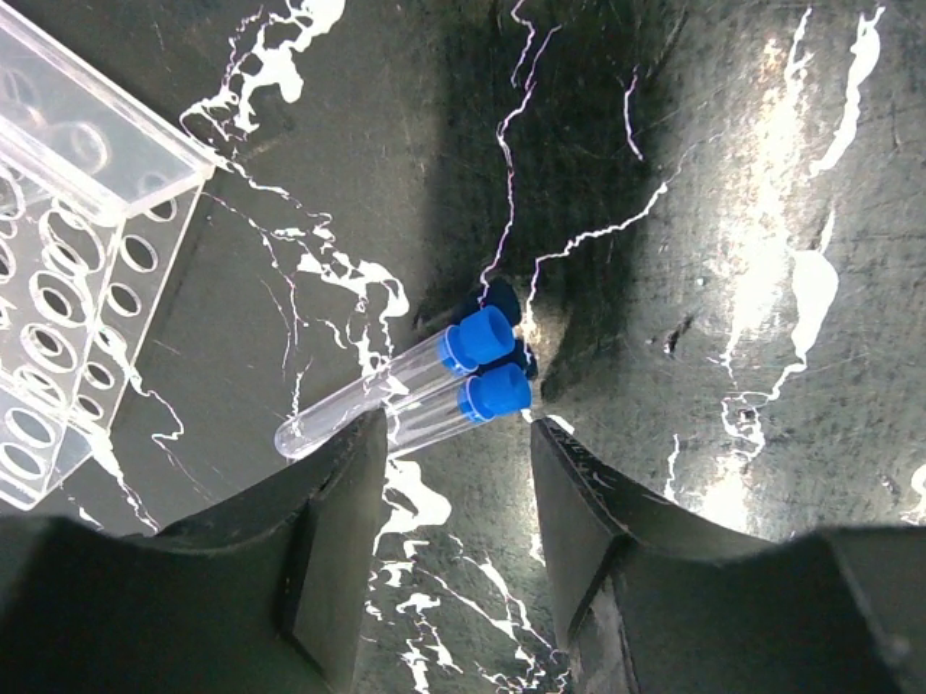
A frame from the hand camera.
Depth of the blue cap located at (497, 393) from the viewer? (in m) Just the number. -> 0.144
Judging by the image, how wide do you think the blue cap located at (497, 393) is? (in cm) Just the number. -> 1.2
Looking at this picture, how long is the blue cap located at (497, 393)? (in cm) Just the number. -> 1.9
